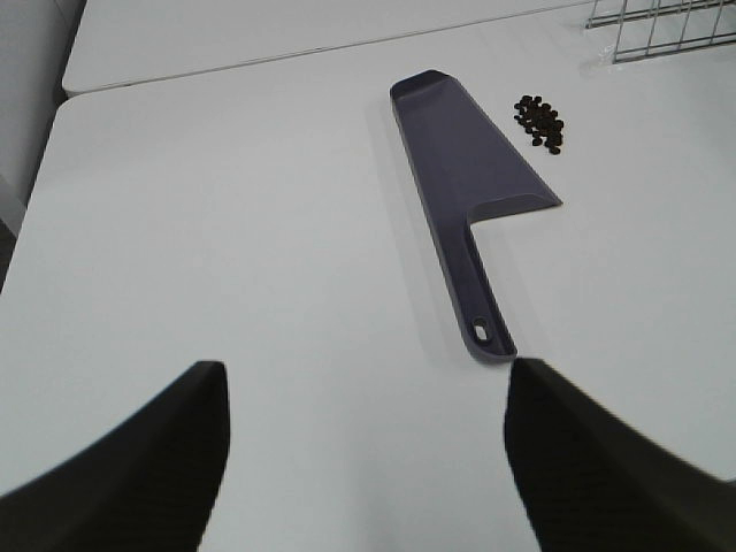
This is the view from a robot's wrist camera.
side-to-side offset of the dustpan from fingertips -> 9.5 cm right
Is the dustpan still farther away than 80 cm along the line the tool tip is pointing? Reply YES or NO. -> NO
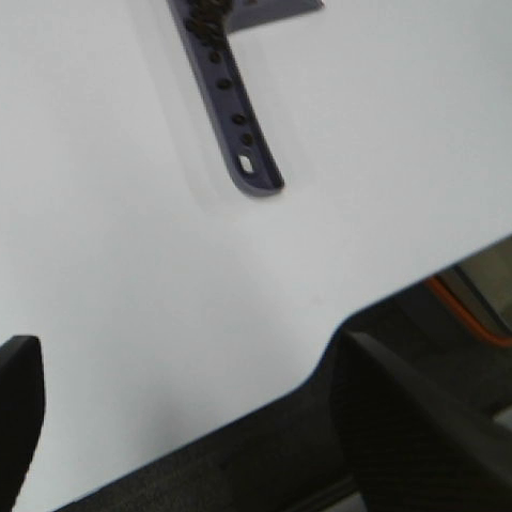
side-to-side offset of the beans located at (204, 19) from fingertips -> 1.8 cm right
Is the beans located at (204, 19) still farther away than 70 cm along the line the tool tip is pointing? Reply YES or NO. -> NO
